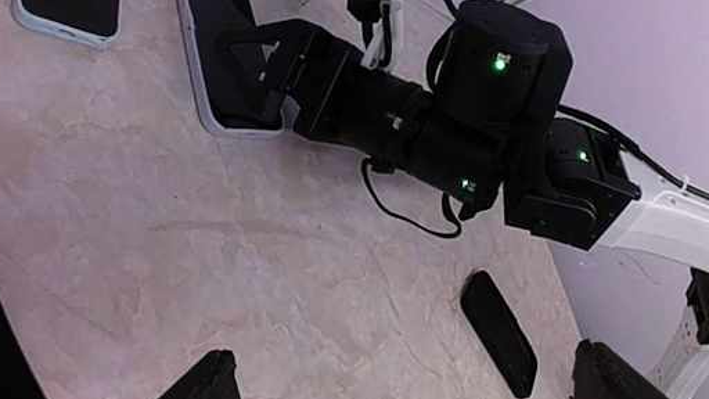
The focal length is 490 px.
Looking at the gripper, is the black phone @ (489, 315) off to its left or its right?

right

